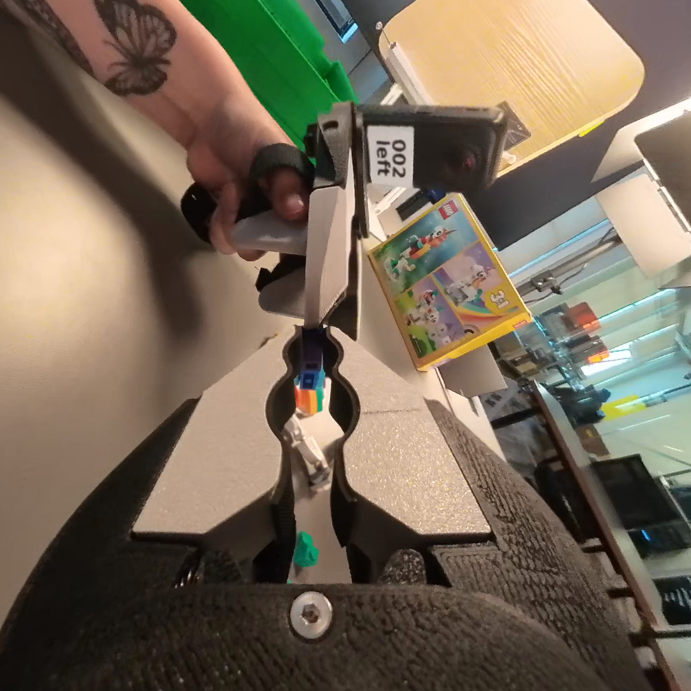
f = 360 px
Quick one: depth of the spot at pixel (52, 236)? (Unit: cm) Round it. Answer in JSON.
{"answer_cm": 16}

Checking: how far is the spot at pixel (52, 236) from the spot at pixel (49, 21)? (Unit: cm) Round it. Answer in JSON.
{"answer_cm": 13}

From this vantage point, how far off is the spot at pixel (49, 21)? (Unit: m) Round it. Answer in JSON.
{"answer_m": 0.20}

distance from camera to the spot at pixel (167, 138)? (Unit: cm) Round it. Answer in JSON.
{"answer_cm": 28}

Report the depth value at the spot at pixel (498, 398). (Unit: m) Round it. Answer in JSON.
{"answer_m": 2.39}

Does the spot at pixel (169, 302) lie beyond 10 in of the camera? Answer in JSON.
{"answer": false}

